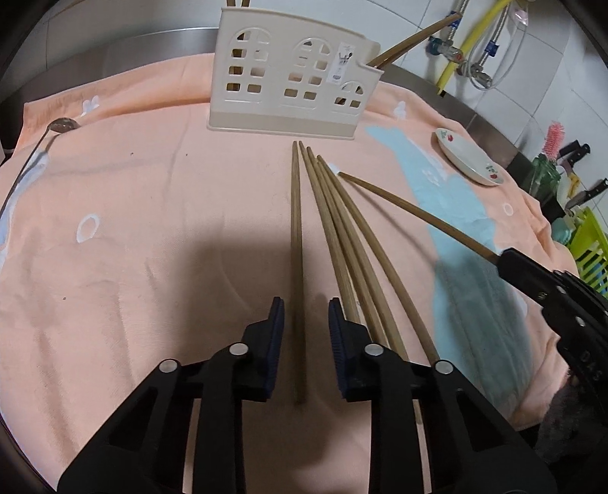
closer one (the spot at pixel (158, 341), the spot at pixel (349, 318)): spot at pixel (158, 341)
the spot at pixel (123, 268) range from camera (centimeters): 11.4
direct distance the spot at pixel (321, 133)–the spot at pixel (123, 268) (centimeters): 25.6
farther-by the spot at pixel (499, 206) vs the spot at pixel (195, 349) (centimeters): 22.8
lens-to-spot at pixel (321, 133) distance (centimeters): 26.8
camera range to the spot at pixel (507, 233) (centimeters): 28.3
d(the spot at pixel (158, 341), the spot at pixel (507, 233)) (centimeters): 45.8
